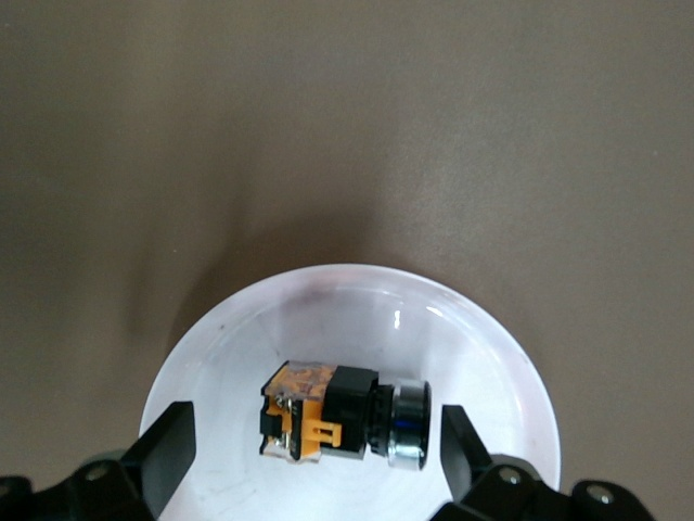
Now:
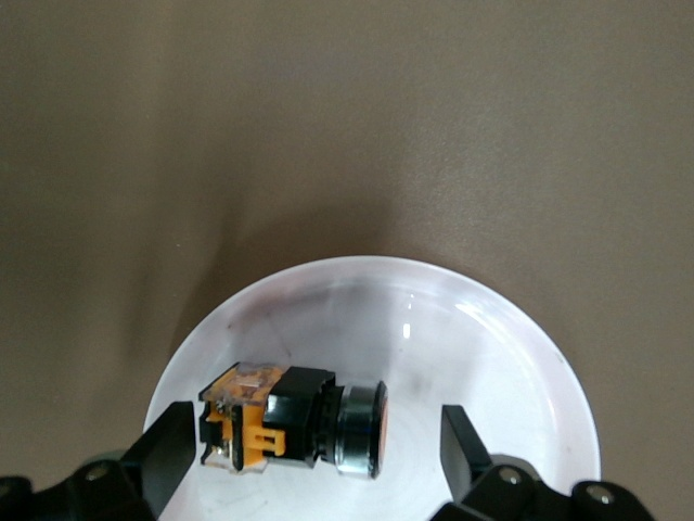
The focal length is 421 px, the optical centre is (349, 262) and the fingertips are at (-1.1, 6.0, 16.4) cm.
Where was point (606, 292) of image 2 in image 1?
[570, 299]
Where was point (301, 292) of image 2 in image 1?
[292, 295]
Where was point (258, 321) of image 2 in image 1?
[250, 322]
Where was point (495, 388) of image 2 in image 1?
[468, 386]
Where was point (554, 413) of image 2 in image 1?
[521, 410]
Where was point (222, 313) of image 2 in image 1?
[219, 313]
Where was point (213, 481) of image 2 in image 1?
[205, 470]
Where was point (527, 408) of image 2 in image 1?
[497, 405]
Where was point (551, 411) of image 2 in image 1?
[518, 409]
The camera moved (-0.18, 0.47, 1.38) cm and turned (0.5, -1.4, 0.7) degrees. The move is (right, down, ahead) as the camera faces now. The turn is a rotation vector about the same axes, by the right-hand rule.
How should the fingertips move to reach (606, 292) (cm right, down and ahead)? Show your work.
In image 1: (570, 299)
Lens distortion: small
Corrected for the turn = (570, 299) rotated by (-0.5, 1.4, -0.7) degrees = (584, 300)
Disparity in x = 584 - 606 = -22 px
Pixels from centre = 584 - 349 = 235 px
Depth = (focal length · move right - pixels from centre · move ahead) / disparity = (421 · (-0.18) - 235 · 1.38) / (-22) = (-75.78 - 324.3) / (-22) = -400.08 / (-22) = 18.2 cm
Right of the camera = (x - centre x) · depth / focal length = (606 - 349) · 18.2 / 421 = 11.1 cm
Down from the camera = (y - centre y) · depth / focal length = (292 - 262) · 18.2 / 421 = 1.3 cm
Offset = (right, down, depth) - fingertips = (11.1, 1.3, 18.2) - (-1.1, 6.0, 16.4) = (12.2, -4.7, 1.8) cm
If I closed now, would that point be between the fingertips? no
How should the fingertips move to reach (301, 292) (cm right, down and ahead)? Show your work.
In image 1: (292, 295)
Lens distortion: small
Corrected for the turn = (292, 295) rotated by (-0.5, 1.4, -0.7) degrees = (303, 299)
Disparity in y = 299 - 292 = 7 px, too small to triangulate
Depth by eye ≈ 17.1 cm
Right of the camera = (x - centre x) · depth / focal length = (301 - 349) · 17.1 / 421 = -1.9 cm
Down from the camera = (y - centre y) · depth / focal length = (292 - 262) · 17.1 / 421 = 1.2 cm
Offset = (right, down, depth) - fingertips = (-1.9, 1.2, 17.1) - (-1.1, 6.0, 16.4) = (-0.8, -4.8, 0.7) cm
If I closed now, would that point be between the fingertips? no
